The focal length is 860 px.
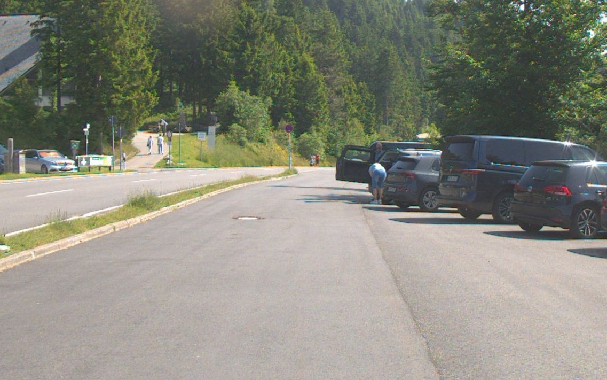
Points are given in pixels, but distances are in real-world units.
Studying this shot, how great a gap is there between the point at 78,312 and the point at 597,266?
7044 mm

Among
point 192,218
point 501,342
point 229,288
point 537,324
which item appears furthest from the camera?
point 192,218

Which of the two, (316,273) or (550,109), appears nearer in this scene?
(316,273)

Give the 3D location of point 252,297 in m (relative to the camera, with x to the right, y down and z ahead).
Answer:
(-0.51, 1.03, 8.74)

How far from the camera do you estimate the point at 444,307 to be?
831 cm

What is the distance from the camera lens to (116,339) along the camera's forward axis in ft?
22.8

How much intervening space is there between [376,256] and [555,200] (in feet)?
17.0

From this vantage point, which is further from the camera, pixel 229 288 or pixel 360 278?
pixel 360 278

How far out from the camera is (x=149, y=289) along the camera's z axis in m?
9.38

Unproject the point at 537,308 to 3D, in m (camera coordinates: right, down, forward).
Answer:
(2.29, 1.10, 8.41)

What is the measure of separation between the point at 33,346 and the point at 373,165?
18.7 m

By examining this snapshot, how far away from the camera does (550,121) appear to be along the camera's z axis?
1130 inches

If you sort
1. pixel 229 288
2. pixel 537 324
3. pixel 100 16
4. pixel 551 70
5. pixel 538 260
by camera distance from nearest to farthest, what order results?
pixel 537 324
pixel 229 288
pixel 538 260
pixel 551 70
pixel 100 16

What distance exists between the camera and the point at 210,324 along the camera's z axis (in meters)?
7.53

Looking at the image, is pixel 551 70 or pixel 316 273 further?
pixel 551 70

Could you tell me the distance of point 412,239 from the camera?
14.9 meters

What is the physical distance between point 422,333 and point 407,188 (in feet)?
50.5

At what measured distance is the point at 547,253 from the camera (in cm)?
1310

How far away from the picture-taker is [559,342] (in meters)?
6.83

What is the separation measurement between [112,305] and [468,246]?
701 cm

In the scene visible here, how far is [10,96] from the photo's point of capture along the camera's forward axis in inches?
2923

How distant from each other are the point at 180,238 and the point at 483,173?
7403mm

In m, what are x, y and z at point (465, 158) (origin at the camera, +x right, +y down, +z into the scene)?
(3.64, -0.67, 19.25)
